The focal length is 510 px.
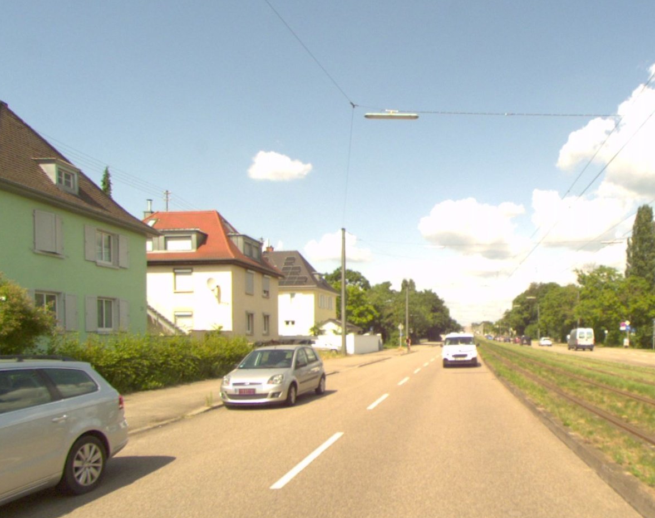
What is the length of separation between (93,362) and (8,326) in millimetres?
3406

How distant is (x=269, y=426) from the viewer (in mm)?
10416

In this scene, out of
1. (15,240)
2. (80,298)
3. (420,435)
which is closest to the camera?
(420,435)

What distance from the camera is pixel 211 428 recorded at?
34.4ft

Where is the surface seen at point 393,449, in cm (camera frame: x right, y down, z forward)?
(102, 287, 735)

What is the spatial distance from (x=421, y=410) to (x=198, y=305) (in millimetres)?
28696

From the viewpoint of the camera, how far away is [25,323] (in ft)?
42.0

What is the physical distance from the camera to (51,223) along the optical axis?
22.3m

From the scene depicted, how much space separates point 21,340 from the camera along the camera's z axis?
42.3ft

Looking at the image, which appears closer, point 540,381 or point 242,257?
point 540,381

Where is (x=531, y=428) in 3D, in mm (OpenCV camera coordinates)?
(3564, 2921, 8019)

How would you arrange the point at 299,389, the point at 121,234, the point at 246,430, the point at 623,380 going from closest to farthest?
1. the point at 246,430
2. the point at 299,389
3. the point at 623,380
4. the point at 121,234

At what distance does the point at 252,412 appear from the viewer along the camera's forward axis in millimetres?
12501

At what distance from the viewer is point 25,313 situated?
12.8 metres

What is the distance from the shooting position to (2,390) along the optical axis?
5.44 m

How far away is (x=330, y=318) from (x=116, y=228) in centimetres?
3648

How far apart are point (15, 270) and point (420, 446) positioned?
18164 mm

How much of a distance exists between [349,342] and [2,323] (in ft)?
123

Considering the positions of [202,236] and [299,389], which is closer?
[299,389]

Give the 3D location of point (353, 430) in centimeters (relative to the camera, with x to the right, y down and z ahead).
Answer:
(52, 315, 916)

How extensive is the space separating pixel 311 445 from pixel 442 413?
371 cm

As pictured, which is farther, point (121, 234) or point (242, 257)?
point (242, 257)

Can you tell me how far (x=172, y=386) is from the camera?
18042 millimetres
